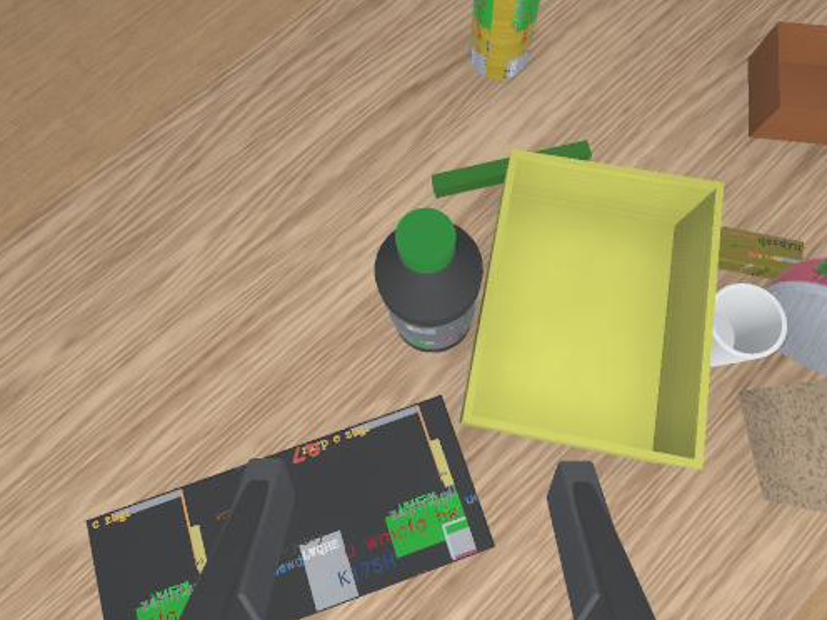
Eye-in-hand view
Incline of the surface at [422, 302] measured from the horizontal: 56°
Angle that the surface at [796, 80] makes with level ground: 0°
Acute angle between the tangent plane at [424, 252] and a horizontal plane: 0°
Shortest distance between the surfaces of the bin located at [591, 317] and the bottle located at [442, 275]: 0.005m
